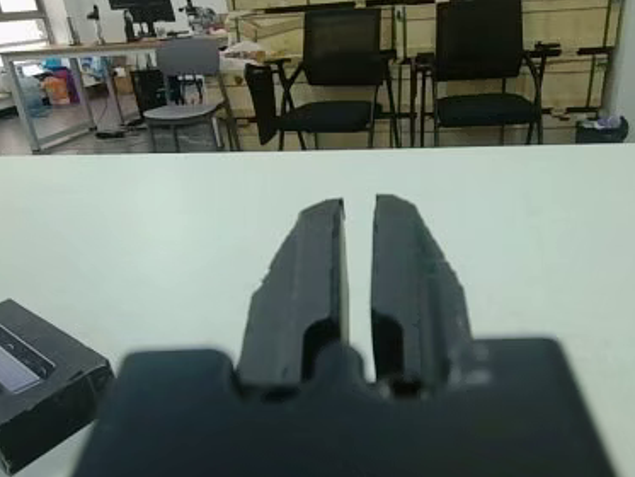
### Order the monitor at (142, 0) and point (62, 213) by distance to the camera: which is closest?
Point (62, 213)

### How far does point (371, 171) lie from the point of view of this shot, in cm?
Approximately 57.5 centimetres

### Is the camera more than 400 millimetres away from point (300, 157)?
Yes

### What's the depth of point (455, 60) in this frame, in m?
Approximately 2.478 metres

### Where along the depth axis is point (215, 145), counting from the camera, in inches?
Approximately 121.0 inches

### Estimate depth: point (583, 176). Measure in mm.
Approximately 502 millimetres

